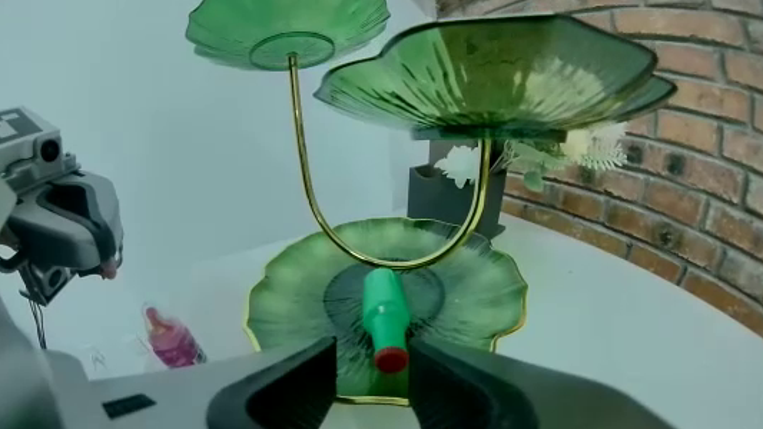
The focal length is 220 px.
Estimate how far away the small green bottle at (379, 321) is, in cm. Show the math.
True size ~ 3.3 cm
Edges: (362, 321), (410, 321)
Size in the image = 410 - 362 = 48 px
Distance = focal length * true size / size in the image = 220 * 3.3 / 48 = 15.1 cm
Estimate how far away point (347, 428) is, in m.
0.110
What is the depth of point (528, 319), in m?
0.172
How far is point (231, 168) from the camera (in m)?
0.537
